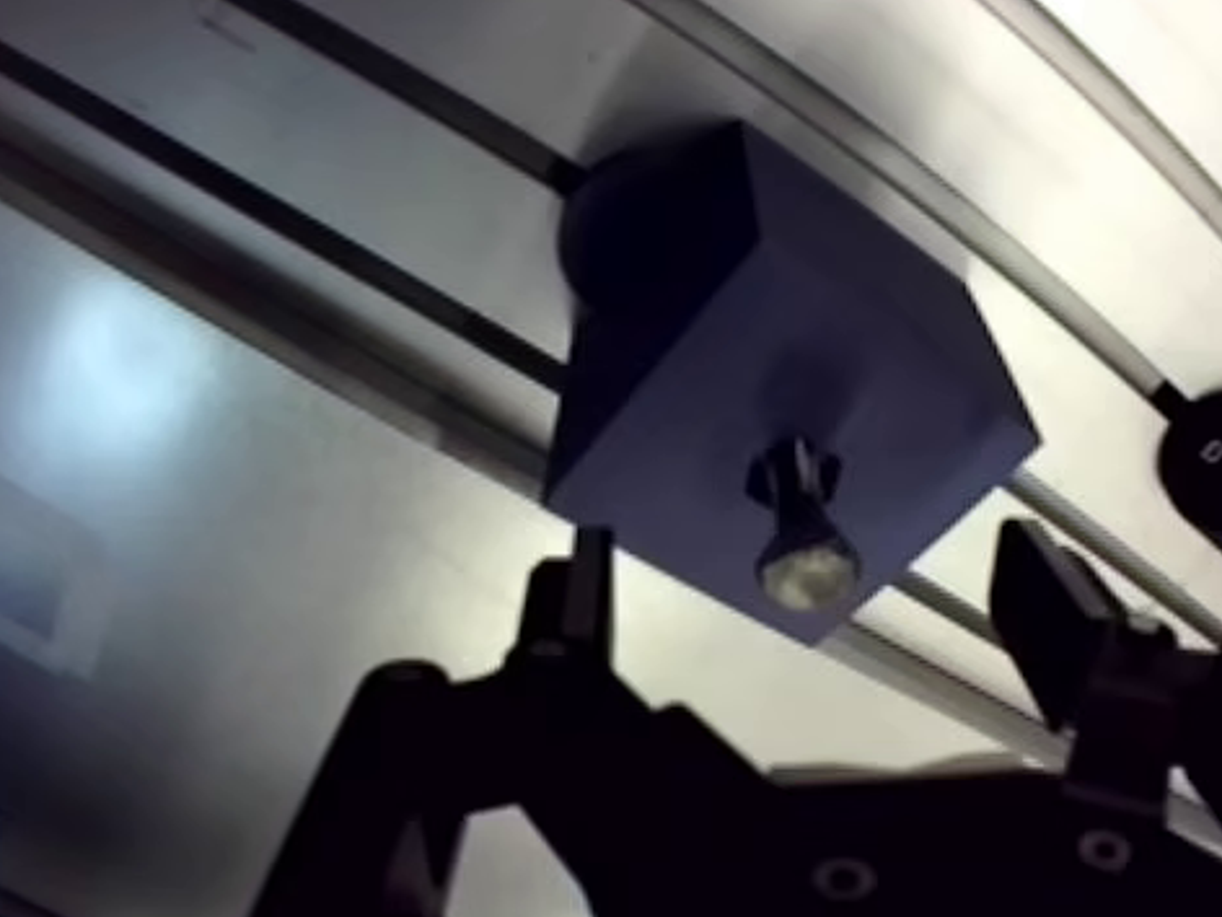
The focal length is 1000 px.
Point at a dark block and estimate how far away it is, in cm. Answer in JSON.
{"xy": [775, 327], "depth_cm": 17.8}
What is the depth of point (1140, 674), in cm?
11.4
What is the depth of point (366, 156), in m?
0.233
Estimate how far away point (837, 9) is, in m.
0.206
